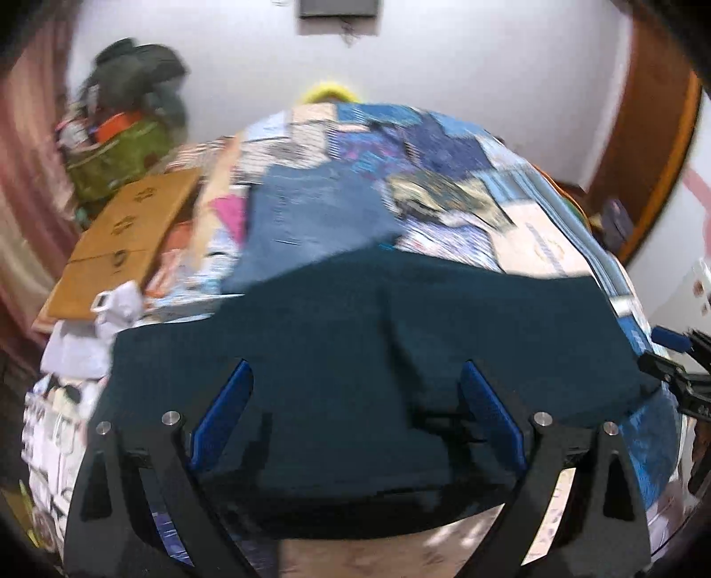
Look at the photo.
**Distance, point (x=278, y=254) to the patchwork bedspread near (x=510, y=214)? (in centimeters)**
about 41cm

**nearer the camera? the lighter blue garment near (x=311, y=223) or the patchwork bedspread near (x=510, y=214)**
the lighter blue garment

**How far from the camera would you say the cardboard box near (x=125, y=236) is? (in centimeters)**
about 44cm

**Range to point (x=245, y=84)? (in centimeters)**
about 108cm

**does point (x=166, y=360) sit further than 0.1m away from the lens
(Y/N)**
Y

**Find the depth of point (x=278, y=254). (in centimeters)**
about 35cm

